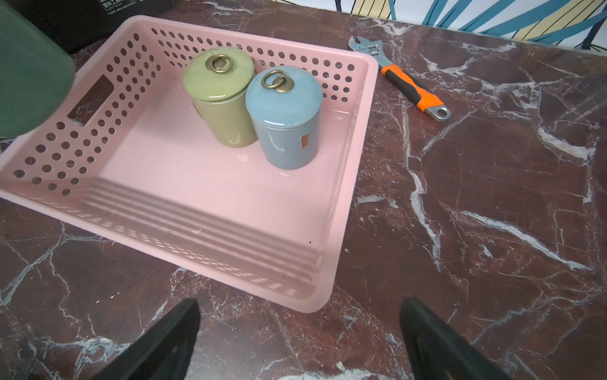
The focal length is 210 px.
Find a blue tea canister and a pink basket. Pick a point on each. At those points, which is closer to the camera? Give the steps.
Blue tea canister: pixel (283, 92), depth ≈ 20.9 cm
Pink basket: pixel (125, 167), depth ≈ 29.6 cm
Depths: 20.9 < 29.6
Closer: blue tea canister
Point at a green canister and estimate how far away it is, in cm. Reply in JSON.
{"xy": [218, 74], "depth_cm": 22.3}
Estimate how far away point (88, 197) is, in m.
0.280
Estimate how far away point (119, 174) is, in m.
0.292
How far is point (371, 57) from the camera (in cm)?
24.2
